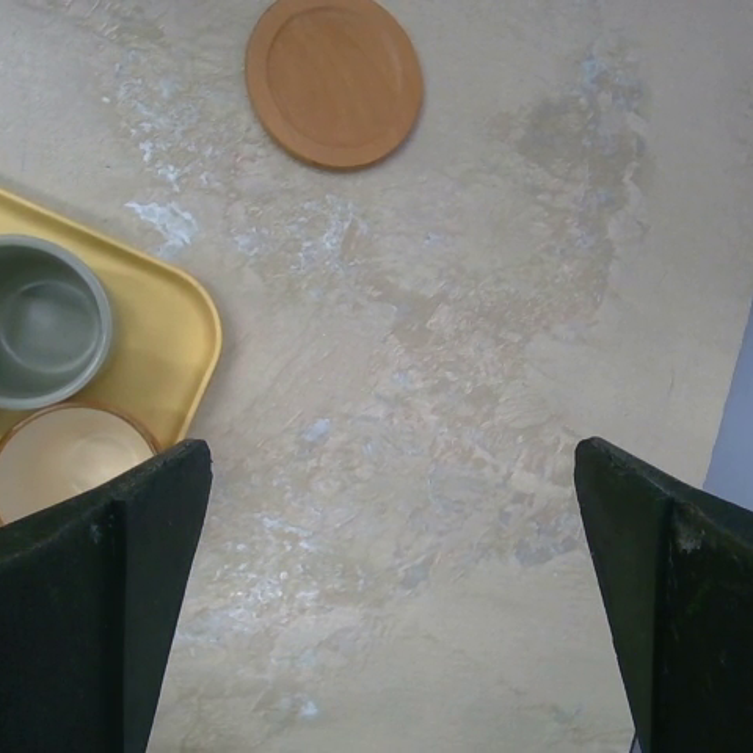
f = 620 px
Question: Please provide the x, y, z coordinates, in cm, of the small grey mug in a frame centered at the closed fingertips of the gripper and aligned with the camera (x right, y down, z forward).
Answer: (-16.9, -4.4, 12.1)

